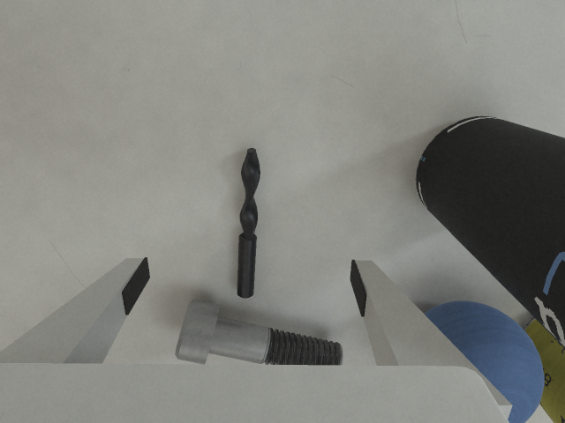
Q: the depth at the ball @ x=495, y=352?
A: approximately 17 centimeters
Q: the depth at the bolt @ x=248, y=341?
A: approximately 20 centimeters
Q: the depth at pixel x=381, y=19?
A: approximately 16 centimeters
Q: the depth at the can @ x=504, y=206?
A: approximately 12 centimeters
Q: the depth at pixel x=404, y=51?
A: approximately 17 centimeters
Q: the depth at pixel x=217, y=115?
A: approximately 17 centimeters
